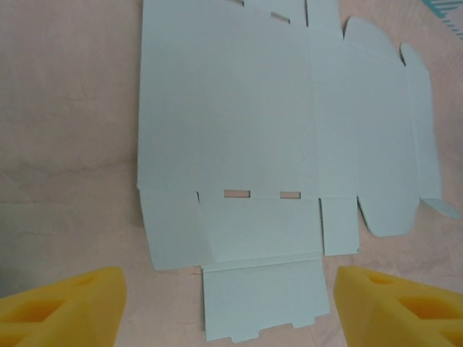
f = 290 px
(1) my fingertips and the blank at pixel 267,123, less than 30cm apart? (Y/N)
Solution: Y
